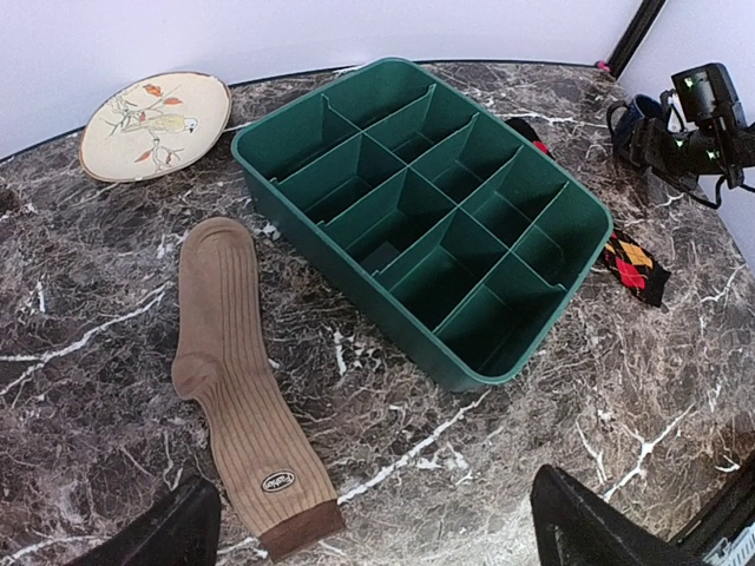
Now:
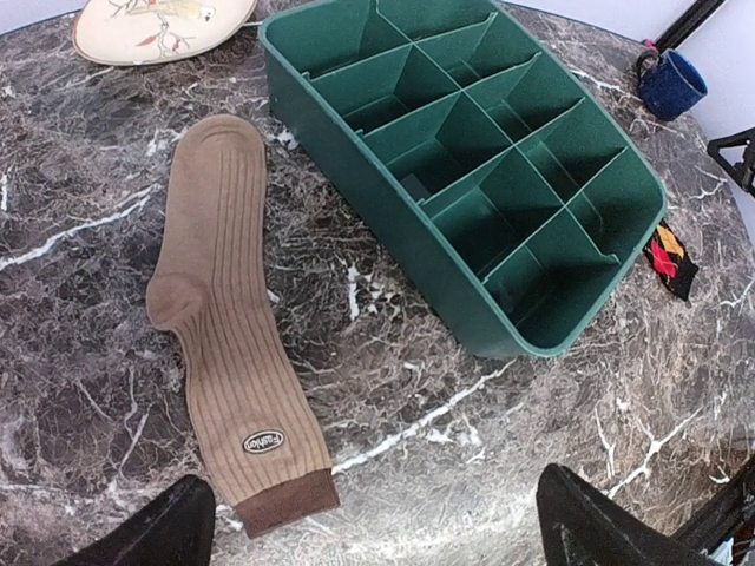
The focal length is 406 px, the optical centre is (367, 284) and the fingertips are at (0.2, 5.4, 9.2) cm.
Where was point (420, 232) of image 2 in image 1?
[378, 298]
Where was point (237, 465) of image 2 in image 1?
[258, 502]
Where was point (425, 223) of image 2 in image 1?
[379, 291]
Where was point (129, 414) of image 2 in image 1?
[166, 470]
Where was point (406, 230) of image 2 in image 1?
[370, 297]
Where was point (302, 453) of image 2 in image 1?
[311, 488]
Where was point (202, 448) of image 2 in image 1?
[228, 492]
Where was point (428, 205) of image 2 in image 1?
[385, 274]
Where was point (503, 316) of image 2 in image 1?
[453, 356]
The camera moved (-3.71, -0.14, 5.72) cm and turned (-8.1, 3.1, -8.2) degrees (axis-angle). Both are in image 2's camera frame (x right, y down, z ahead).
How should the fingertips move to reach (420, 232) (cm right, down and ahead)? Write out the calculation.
Match in image 1: (378, 298)
Lens distortion: small
Corrected for the turn = (378, 298) rotated by (8.1, -3.1, 8.2) degrees = (358, 240)
Disparity in x = 358 - 420 = -62 px
Pixels from centre = 358 - 367 = -9 px
Depth = (focal length · move right - pixels from centre · move ahead) / disparity = (406 · (-3.71) - (-9) · 5.72) / (-62) = (-1506.26 - (-51.48)) / (-62) = -1454.78 / (-62) = 23.5 cm
Right of the camera = (x - centre x) · depth / focal length = (420 - 367) · 23.5 / 406 = 3.1 cm
Down from the camera = (y - centre y) · depth / focal length = (232 - 284) · 23.5 / 406 = -3.0 cm
Offset = (right, down, depth) - fingertips = (3.1, -3.0, 23.5) - (0.2, 5.4, 9.2) = (2.9, -8.4, 14.3) cm
If I closed now, would that point be between the fingertips? no
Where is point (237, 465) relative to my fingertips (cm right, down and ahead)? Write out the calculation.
Match in image 1: (258, 502)
Lens distortion: too large to triangulate
Estimated depth ≈ 23.4 cm
Right of the camera ≈ -8.3 cm
Down from the camera ≈ 11.6 cm
Offset = (right, down, depth) - fingertips = (-8.3, 11.6, 23.4) - (0.2, 5.4, 9.2) = (-8.5, 6.2, 14.2) cm
If I closed now, would that point be between the fingertips? no
